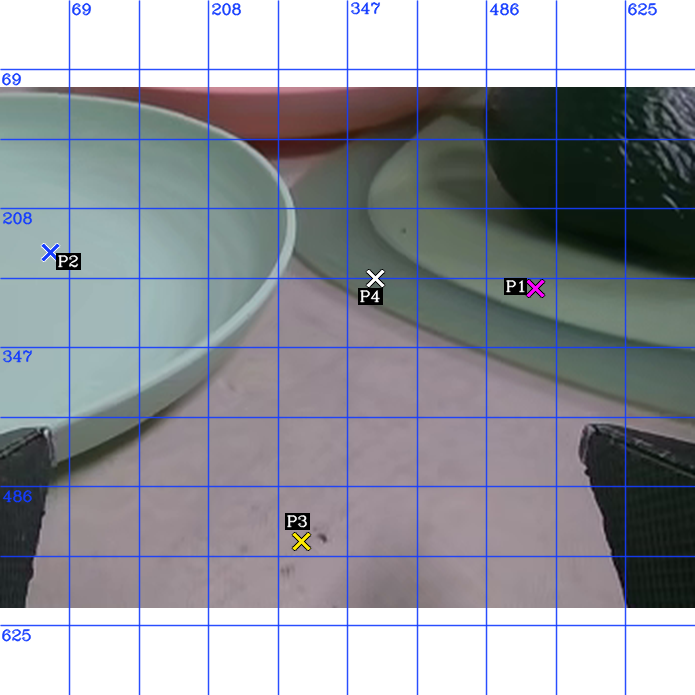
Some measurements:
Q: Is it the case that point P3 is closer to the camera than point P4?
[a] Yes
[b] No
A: a
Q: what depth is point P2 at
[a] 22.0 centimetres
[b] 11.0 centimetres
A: a
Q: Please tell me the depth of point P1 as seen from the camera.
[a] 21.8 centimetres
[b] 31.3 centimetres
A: a
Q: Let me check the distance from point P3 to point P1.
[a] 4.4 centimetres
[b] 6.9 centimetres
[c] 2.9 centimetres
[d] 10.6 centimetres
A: d
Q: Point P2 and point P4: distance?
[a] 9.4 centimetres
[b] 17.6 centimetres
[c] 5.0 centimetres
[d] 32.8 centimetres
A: a
